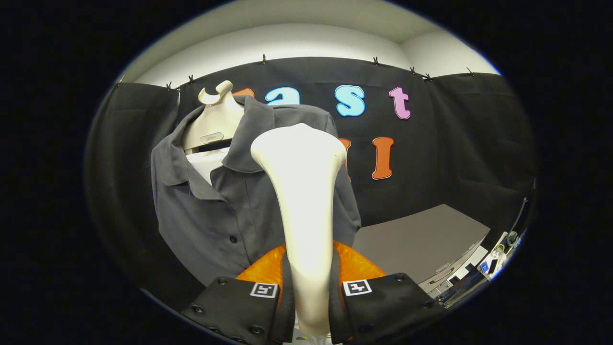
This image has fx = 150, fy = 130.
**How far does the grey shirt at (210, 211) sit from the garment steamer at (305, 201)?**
21.9 centimeters.

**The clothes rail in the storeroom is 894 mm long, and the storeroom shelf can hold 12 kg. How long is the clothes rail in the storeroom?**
The clothes rail in the storeroom is 894 mm long.

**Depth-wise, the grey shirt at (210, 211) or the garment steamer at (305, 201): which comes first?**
The garment steamer.

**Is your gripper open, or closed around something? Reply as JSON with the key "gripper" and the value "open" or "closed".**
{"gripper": "closed"}

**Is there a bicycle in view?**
No, there isn't.

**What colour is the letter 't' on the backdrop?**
The letter 't' is pink.

